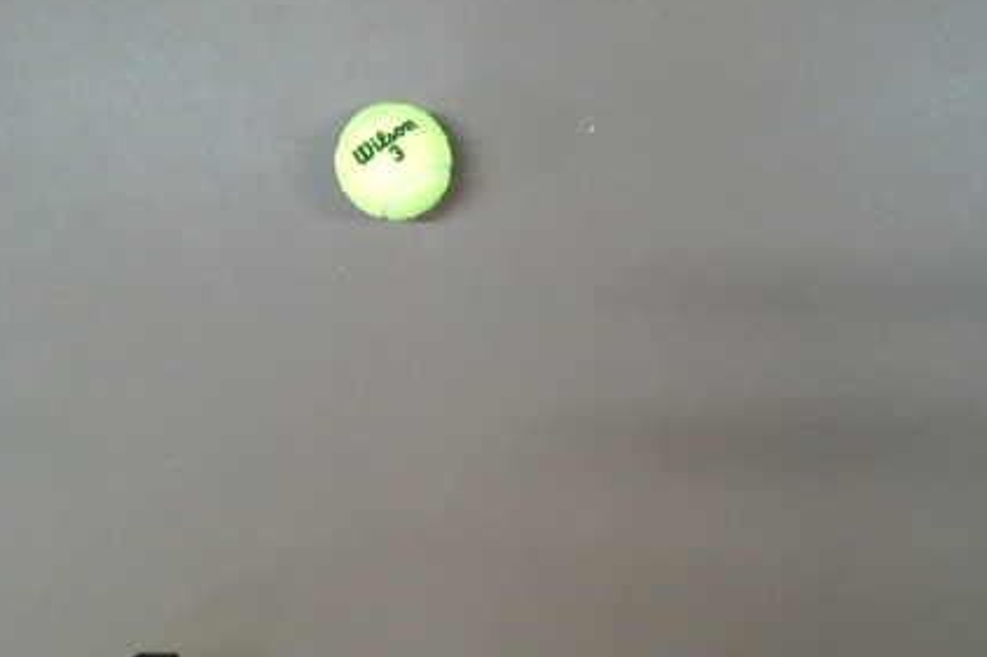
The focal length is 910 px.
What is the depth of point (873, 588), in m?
0.625
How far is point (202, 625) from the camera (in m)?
0.639
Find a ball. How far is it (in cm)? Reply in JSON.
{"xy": [391, 160], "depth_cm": 51.8}
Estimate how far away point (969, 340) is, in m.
0.592
